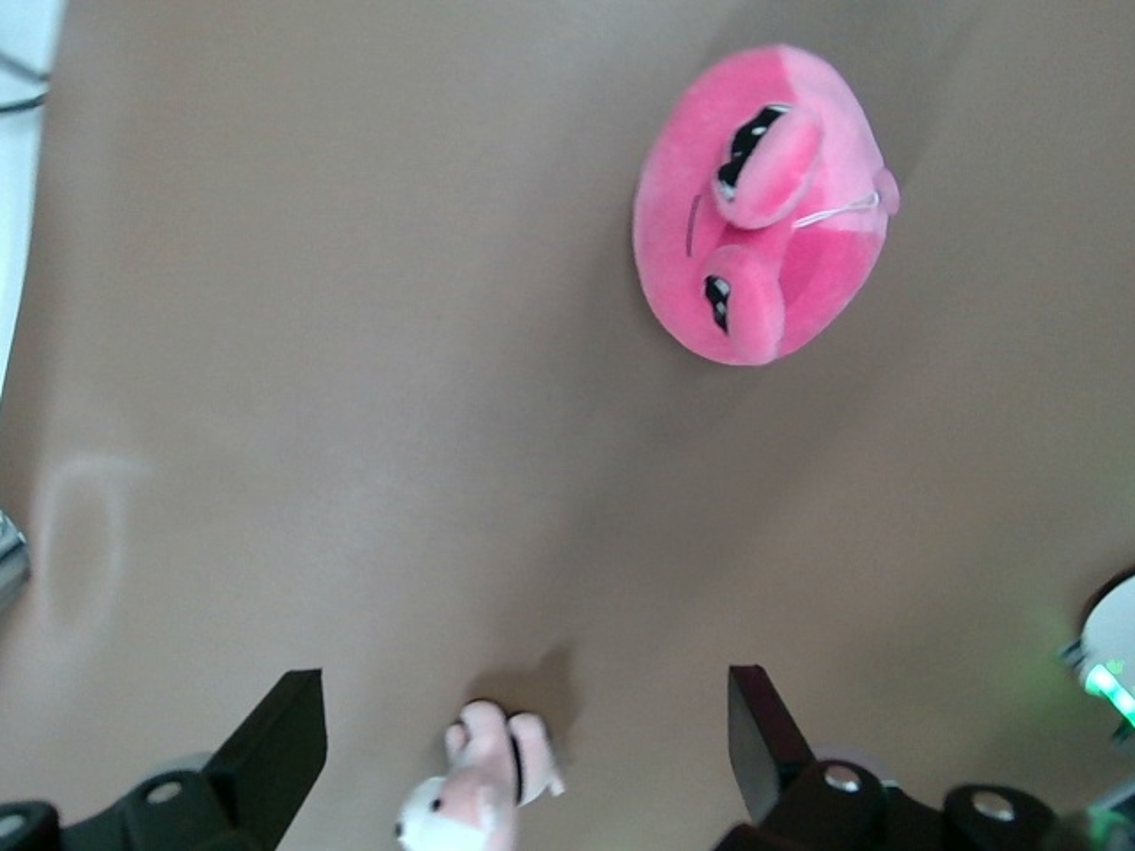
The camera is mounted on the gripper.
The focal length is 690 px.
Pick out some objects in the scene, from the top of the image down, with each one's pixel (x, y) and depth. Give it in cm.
pink plush toy: [765, 201], 32.1 cm
pink plush toy: [500, 765], 68.1 cm

